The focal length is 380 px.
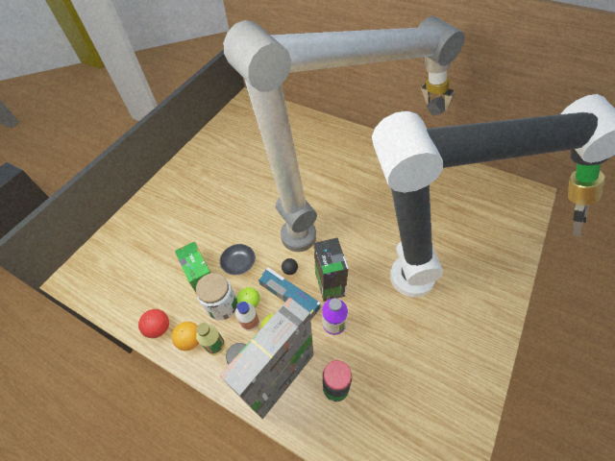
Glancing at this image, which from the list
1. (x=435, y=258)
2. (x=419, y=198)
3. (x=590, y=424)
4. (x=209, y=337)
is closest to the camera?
(x=419, y=198)

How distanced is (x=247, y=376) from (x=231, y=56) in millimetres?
566

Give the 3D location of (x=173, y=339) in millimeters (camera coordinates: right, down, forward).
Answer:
(-343, 279, 960)

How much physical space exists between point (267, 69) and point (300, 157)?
755 millimetres

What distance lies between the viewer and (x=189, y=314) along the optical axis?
105.8 centimetres

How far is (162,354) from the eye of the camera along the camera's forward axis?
99.7cm

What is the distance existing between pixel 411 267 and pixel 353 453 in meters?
0.459

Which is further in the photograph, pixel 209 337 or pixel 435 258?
pixel 435 258

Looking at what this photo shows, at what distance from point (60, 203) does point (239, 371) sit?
0.783 meters

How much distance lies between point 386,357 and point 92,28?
223.3cm

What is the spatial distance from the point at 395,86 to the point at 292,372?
97.0 cm

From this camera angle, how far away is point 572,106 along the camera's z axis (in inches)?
30.89

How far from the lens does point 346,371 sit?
821mm

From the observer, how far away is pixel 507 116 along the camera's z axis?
1.160 meters

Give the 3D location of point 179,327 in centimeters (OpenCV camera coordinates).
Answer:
(-33.1, 25.1, 96.6)

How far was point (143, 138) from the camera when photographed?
4.122 ft

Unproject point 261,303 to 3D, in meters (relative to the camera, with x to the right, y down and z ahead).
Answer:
(-0.130, 0.207, 1.069)

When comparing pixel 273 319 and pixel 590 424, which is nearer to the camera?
pixel 273 319

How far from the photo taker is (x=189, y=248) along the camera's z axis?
109.2cm

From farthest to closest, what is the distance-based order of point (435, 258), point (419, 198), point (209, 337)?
1. point (435, 258)
2. point (209, 337)
3. point (419, 198)

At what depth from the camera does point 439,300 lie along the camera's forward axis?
1054mm

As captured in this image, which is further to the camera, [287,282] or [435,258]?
[287,282]

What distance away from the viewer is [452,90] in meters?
1.039
